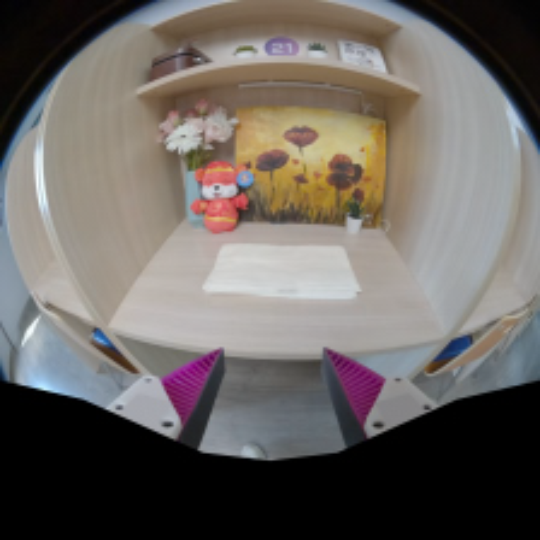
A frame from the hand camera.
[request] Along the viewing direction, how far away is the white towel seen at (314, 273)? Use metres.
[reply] 0.478 metres
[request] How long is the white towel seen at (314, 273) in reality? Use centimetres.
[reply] 33.6 centimetres
